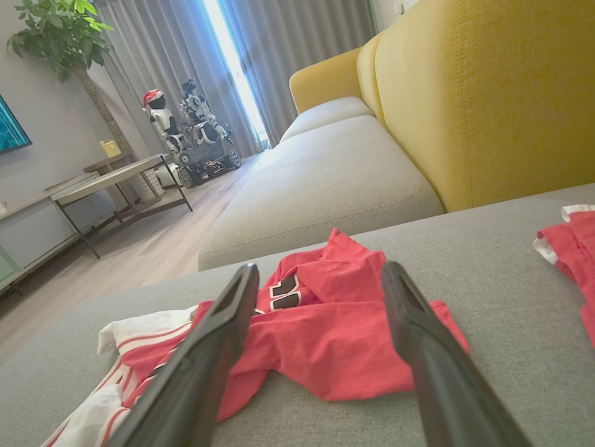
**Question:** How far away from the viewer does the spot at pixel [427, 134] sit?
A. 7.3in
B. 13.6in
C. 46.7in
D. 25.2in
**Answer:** D

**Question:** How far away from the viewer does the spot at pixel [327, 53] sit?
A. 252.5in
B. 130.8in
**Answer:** B

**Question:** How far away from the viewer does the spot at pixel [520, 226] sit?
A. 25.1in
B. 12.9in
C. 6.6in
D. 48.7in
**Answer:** B

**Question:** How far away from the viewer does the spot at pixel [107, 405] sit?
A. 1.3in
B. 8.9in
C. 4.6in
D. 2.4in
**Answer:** B

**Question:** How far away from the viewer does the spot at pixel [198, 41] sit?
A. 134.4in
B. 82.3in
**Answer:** A

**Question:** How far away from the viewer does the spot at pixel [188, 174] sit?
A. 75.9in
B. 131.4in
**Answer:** B

